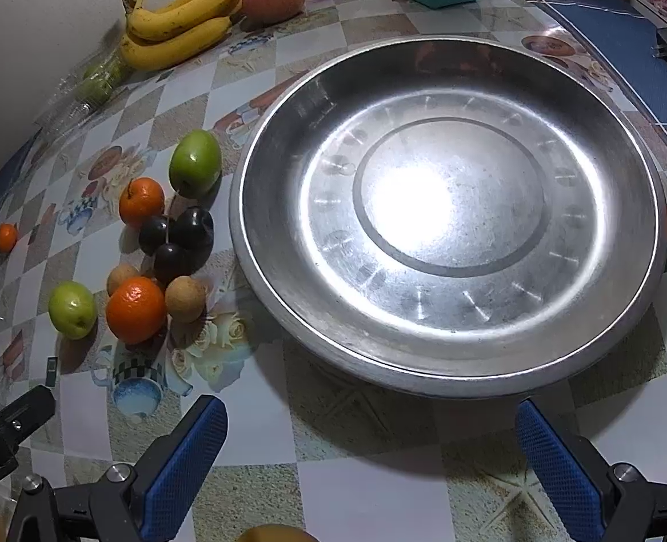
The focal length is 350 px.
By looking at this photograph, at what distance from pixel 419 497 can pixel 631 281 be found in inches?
5.39

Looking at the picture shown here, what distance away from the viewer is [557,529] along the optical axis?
0.10m

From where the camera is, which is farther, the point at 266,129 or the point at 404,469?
the point at 266,129

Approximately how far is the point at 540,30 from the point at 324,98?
9.30 inches

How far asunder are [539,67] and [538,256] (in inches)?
5.35

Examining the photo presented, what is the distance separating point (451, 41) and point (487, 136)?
0.260 feet

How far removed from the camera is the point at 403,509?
4.90 inches

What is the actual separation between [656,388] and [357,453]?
0.16 m

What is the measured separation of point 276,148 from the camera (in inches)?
7.93

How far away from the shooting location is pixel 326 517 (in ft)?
0.43

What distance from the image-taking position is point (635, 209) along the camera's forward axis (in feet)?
0.43

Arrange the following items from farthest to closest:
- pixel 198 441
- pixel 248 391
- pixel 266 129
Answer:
pixel 266 129 > pixel 248 391 > pixel 198 441

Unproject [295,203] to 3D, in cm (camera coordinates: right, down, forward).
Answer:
(-2.2, -3.9, 19.9)

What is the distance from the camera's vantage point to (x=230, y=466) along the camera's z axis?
0.15 meters

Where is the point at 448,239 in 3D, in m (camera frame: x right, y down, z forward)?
(0.059, -0.017, 0.174)

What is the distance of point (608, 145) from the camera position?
15.2cm

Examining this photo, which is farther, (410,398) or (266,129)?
(266,129)

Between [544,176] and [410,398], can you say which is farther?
[544,176]

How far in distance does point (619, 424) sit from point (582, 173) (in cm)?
14.5

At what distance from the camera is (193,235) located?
0.20m

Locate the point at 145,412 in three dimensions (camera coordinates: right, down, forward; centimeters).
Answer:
(-11.5, 8.1, 17.6)

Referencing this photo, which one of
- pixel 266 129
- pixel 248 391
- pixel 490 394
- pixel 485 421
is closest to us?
pixel 490 394

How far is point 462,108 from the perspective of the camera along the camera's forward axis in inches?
8.21
